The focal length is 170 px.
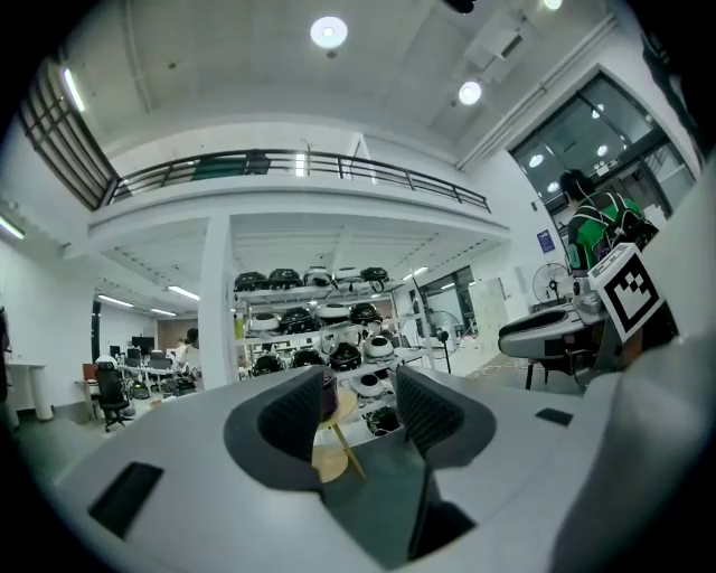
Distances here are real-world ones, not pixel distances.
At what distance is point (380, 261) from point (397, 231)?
1226 millimetres

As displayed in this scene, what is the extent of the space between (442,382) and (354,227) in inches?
96.73

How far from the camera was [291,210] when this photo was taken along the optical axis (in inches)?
62.94

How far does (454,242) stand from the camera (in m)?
3.68

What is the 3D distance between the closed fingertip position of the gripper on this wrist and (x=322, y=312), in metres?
1.50

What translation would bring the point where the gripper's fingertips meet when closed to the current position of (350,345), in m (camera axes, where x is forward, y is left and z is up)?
(1.408, 0.096, -0.517)

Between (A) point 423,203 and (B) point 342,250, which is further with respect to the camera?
(B) point 342,250

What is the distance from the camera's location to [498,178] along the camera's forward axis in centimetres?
318.7

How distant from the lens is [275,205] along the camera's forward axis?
1559mm

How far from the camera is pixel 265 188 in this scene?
150.6 cm

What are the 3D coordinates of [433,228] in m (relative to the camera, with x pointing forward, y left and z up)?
(2.418, -1.124, 0.846)

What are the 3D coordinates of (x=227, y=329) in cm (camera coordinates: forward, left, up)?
(120.1, 112.5, -38.9)

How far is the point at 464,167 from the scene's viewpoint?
12.899 ft

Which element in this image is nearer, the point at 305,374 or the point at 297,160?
the point at 305,374

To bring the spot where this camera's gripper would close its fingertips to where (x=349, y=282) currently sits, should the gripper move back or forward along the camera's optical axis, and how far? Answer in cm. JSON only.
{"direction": "forward", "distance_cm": 154.8}

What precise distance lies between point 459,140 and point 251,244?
6.03m

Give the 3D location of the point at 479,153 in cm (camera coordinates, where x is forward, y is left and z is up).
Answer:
(333.1, -321.3, 351.6)

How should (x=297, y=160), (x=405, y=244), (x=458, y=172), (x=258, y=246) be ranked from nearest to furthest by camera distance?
(x=297, y=160), (x=258, y=246), (x=405, y=244), (x=458, y=172)

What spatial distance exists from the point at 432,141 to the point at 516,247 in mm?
3432

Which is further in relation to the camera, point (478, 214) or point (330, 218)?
point (478, 214)

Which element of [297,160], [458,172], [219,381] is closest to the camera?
[219,381]

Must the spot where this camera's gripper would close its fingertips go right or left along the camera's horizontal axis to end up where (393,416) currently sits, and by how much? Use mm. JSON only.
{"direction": "right", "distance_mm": 342}

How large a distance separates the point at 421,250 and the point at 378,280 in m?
2.48

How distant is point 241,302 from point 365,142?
12.312ft

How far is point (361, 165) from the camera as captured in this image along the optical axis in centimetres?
247.7

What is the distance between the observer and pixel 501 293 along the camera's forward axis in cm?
330.2

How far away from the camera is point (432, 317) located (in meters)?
5.99
